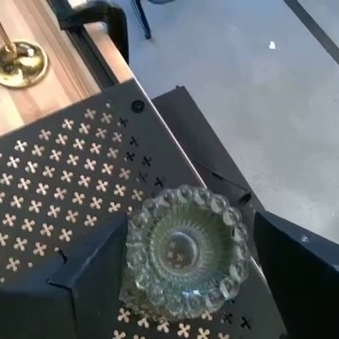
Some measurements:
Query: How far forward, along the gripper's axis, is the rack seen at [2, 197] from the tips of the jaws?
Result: It's 2.5 in.
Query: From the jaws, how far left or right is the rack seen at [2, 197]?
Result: 4.2 in to the left or so.
